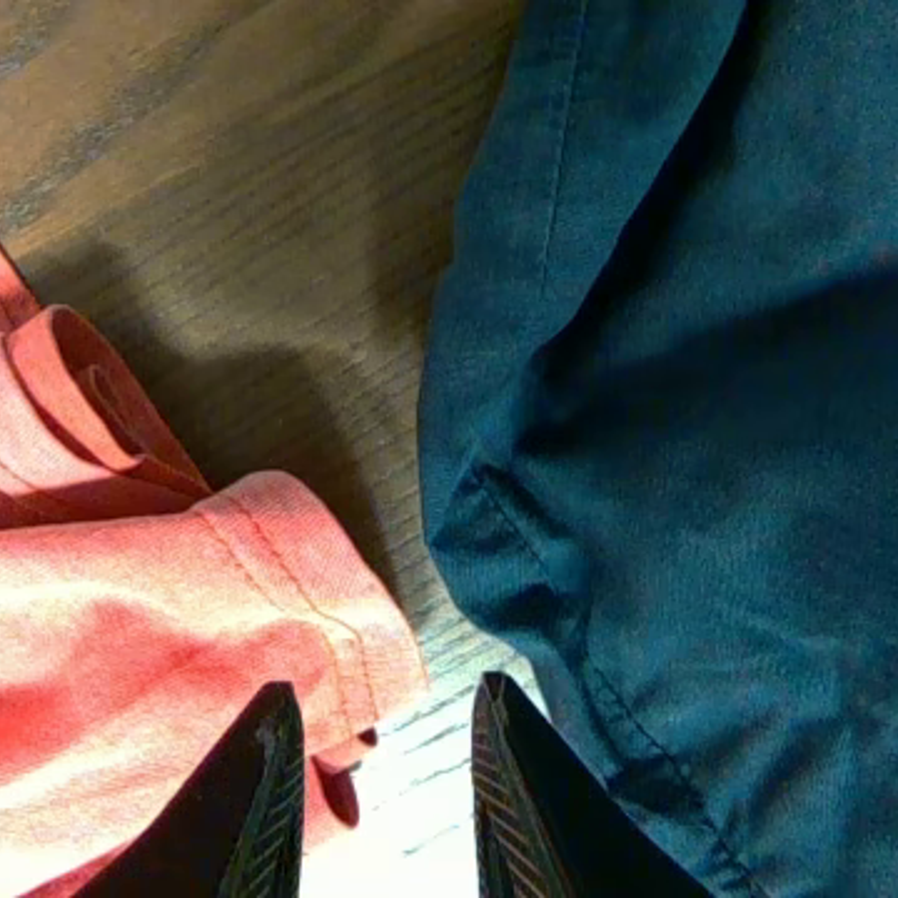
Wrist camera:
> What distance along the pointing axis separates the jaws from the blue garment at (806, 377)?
Approximately 43 millimetres.
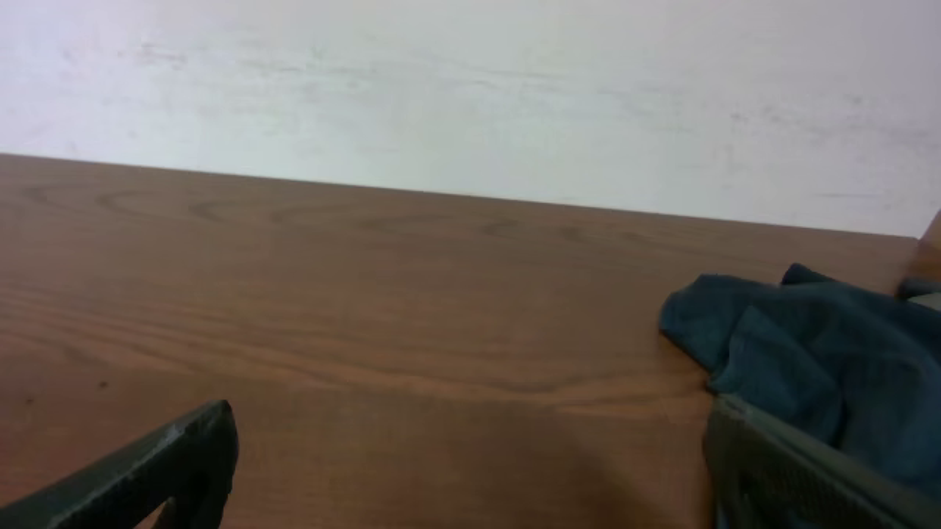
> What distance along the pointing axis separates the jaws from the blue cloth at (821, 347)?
Approximately 180 millimetres.
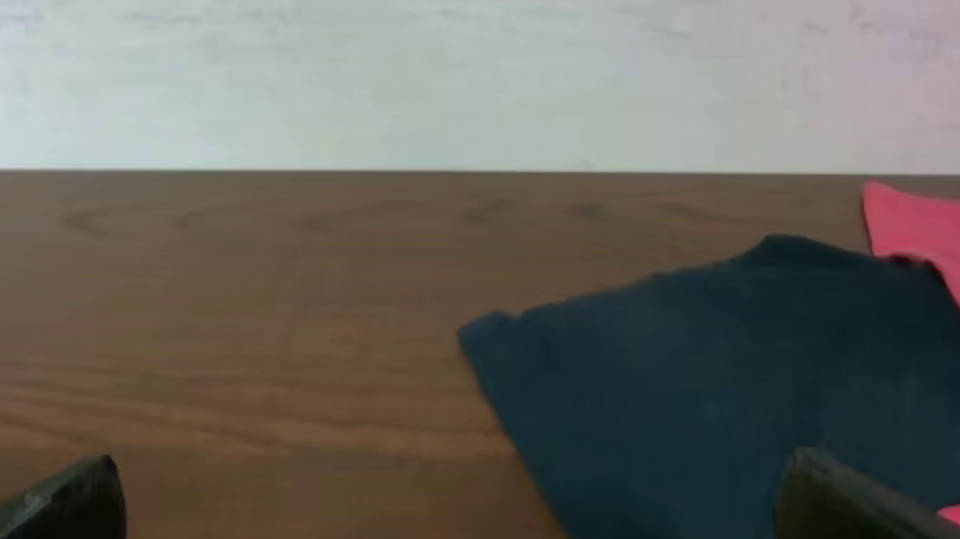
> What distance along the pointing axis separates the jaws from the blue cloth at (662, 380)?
Approximately 227 millimetres.
